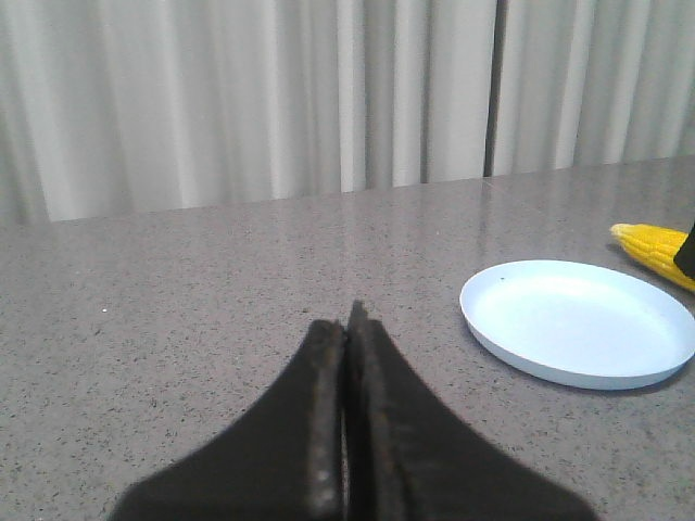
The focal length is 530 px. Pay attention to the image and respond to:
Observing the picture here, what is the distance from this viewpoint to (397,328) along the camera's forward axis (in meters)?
0.46

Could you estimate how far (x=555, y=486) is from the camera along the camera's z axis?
0.206 feet

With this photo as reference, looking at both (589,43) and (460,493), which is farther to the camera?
(589,43)

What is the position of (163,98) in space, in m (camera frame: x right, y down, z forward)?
(-0.251, -0.187, 0.726)

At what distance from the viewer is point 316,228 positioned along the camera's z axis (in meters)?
0.69

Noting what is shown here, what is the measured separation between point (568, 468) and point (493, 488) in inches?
11.92

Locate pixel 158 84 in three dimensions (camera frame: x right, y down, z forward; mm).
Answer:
(-256, -204, 719)

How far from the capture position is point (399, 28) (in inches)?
30.53

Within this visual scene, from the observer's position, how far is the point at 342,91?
0.78 metres

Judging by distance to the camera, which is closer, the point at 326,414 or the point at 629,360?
the point at 326,414

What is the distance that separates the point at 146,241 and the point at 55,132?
0.629ft

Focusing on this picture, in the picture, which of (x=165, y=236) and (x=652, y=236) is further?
(x=165, y=236)

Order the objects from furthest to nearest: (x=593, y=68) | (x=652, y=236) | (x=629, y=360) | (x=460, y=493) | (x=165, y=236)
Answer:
(x=593, y=68) → (x=165, y=236) → (x=652, y=236) → (x=629, y=360) → (x=460, y=493)

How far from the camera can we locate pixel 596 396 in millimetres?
376

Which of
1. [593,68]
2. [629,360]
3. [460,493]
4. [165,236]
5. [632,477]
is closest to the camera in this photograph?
[460,493]

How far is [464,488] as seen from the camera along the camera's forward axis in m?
0.06

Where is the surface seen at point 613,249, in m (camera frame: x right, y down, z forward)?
(0.299, 0.014, 0.606)

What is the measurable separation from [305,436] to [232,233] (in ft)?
2.06

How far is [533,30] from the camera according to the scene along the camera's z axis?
0.83 m

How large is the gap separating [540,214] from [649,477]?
17.48 inches

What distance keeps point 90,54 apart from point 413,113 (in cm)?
45.5

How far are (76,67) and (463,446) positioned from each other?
2.483 feet

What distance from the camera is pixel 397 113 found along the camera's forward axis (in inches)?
32.31
